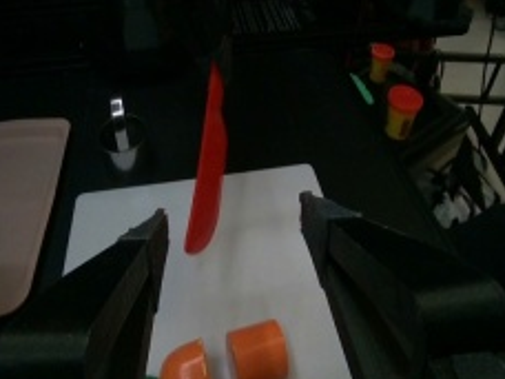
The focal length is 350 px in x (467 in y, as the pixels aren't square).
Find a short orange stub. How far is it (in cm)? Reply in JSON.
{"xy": [258, 355], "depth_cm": 24.5}
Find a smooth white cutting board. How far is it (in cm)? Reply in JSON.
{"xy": [255, 264], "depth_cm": 33.2}
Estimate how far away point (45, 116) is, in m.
0.464
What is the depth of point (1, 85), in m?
0.503
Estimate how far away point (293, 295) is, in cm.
31.3
